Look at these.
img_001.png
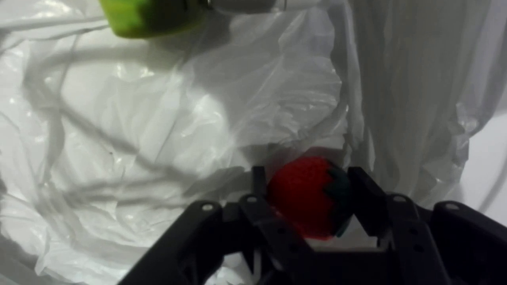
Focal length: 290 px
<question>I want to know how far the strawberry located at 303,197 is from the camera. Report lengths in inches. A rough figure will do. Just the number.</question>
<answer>6</answer>
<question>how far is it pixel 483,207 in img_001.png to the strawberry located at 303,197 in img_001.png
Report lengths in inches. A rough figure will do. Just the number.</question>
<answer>6</answer>
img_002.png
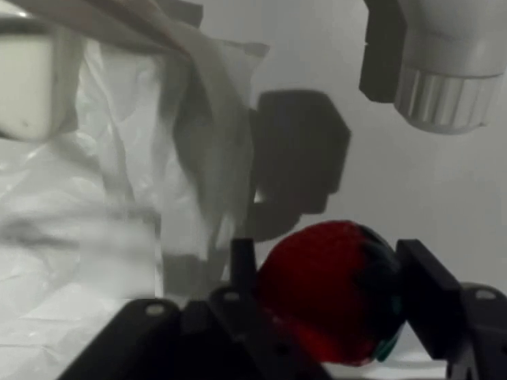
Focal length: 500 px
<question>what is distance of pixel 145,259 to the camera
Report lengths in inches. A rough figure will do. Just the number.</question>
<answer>8</answer>
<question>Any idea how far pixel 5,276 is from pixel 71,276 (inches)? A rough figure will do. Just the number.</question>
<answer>1</answer>
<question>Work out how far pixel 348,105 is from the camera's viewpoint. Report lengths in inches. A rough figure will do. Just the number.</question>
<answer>8</answer>
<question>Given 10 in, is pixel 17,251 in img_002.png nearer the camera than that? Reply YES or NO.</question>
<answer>YES</answer>
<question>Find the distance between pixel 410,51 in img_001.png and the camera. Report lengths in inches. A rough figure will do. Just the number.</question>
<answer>5</answer>
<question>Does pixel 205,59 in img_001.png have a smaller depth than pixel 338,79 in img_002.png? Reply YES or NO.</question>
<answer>YES</answer>
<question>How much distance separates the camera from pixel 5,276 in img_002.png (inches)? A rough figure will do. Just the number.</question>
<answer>8</answer>
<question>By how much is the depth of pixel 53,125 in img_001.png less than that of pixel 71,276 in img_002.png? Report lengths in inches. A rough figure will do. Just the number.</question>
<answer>3</answer>
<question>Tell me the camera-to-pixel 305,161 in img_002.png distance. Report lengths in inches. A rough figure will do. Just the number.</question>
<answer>8</answer>
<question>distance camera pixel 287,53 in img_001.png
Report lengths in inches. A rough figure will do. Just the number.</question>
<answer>6</answer>
